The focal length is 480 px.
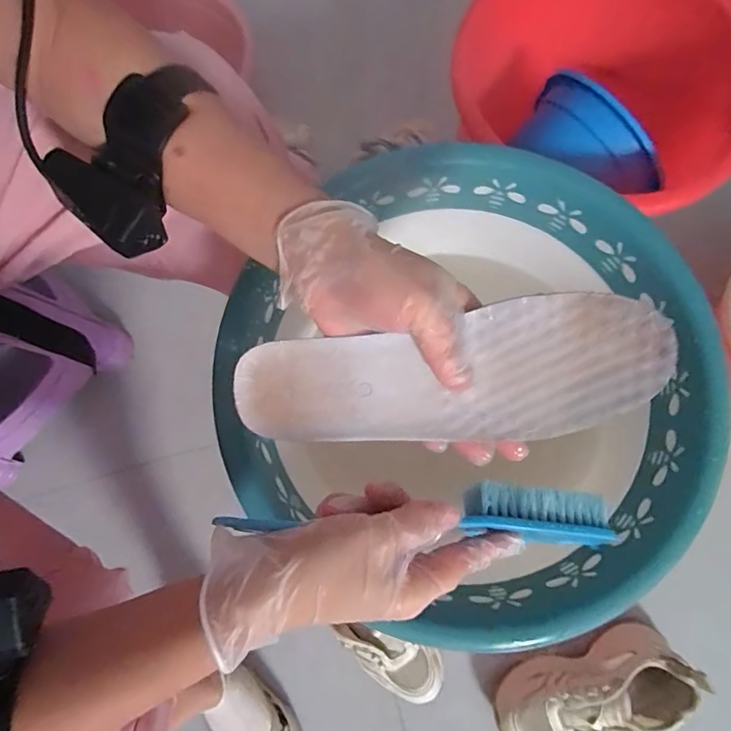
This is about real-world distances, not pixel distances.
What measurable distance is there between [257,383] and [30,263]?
27.3 cm

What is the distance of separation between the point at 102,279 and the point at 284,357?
64.1 cm

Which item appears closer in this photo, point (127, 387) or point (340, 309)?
point (340, 309)

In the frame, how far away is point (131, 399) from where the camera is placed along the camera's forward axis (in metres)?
0.73

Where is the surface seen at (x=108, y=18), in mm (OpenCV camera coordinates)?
(-142, -191, 262)

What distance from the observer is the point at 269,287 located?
37.8cm

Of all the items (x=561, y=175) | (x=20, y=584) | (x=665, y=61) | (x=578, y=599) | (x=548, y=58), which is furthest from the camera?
(x=548, y=58)

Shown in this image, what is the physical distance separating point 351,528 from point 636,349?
16.7 cm

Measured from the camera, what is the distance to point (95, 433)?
722mm

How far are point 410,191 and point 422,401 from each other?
8.71 inches

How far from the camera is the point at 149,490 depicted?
0.72m

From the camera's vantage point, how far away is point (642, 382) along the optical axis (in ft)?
0.77

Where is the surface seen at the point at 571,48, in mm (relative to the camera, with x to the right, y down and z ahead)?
(266, -411, 617)

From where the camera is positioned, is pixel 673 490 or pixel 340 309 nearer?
pixel 340 309

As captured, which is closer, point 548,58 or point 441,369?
point 441,369

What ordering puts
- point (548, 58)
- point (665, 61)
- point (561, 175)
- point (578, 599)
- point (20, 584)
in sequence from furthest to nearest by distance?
1. point (548, 58)
2. point (665, 61)
3. point (561, 175)
4. point (578, 599)
5. point (20, 584)

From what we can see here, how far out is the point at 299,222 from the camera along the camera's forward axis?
0.24 m

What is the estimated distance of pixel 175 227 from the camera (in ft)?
1.29

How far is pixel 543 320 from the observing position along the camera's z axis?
24.6 cm

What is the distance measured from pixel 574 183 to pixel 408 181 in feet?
0.44

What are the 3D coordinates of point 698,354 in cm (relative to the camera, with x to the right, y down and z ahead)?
(25.1, -0.8, 35.9)

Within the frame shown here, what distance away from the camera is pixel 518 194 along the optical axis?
1.337 ft

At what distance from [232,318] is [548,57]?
0.58m
